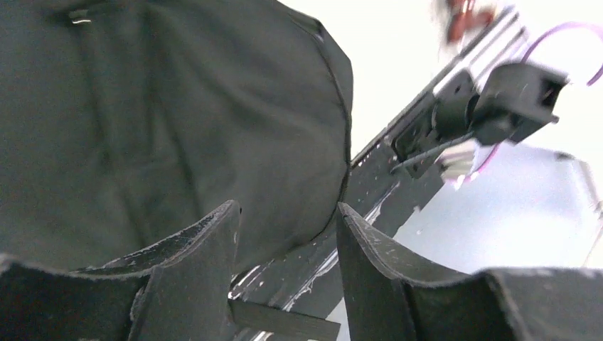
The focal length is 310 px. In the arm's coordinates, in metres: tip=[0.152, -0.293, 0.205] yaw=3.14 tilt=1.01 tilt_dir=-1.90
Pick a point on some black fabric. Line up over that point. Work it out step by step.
Black fabric: at (176, 99)
Spot straight below the gripper: (210, 195)
Gap right in the image ≈ -0.040 m
Gap up in the image ≈ 0.083 m
Image right, in the arm's axes = (cos(yaw), sin(yaw)) = (cos(3.14), sin(3.14)) = (-1.000, 0.002)
Image up, in the arm's axes = (-sin(yaw), cos(yaw)) = (-0.002, -1.000)
Move = gap right · image right + gap up · image up = -0.040 · (-1.000, 0.002) + 0.083 · (-0.002, -1.000) = (0.040, -0.083) m
Target = tip + move = (0.152, -0.293) + (0.040, -0.083) = (0.192, -0.376) m
Length of the move = √(0.040² + (-0.083)²) = 0.092 m
Lined up to begin with (within 0.02 m)? 0.092 ≥ 0.02, so no
